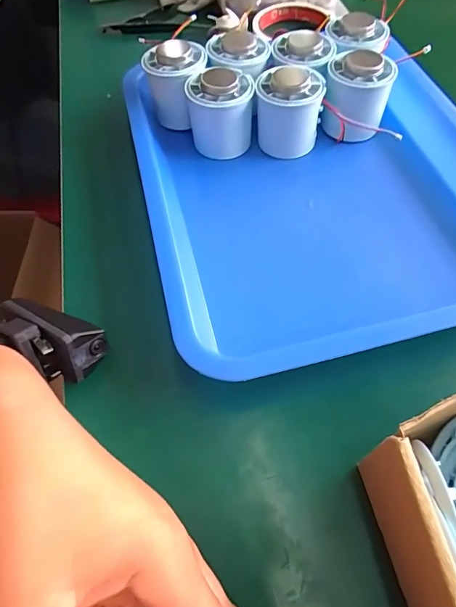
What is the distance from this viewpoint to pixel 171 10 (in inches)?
19.70

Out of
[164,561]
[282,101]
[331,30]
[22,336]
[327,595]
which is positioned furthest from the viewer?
[331,30]

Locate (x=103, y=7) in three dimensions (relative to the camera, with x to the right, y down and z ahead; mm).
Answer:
(-153, -364, 514)

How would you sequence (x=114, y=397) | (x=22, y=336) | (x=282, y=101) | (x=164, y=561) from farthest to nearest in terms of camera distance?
(x=282, y=101)
(x=114, y=397)
(x=22, y=336)
(x=164, y=561)

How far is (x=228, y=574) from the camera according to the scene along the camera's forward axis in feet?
0.678

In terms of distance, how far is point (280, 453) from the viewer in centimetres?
22.8

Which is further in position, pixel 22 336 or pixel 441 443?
pixel 22 336

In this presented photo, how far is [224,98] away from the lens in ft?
1.044

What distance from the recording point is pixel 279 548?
8.25 inches

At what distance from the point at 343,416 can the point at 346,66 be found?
0.915 ft

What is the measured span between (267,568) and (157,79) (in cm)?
36.0

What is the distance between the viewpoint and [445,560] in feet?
0.469

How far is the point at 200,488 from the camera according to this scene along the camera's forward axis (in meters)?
0.227

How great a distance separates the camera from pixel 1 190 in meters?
0.799

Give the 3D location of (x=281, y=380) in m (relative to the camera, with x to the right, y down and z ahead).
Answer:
(0.030, 0.043, 0.229)

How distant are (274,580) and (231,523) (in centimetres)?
3.3

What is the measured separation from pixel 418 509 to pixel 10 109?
80.1 centimetres

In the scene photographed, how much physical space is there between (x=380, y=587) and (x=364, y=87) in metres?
0.336

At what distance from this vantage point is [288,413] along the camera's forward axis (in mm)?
230

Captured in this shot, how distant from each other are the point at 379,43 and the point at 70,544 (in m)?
0.417

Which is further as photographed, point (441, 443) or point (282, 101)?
point (282, 101)

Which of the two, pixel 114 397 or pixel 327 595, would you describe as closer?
pixel 327 595

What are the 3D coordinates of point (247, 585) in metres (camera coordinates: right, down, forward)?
(0.010, 0.139, 0.203)
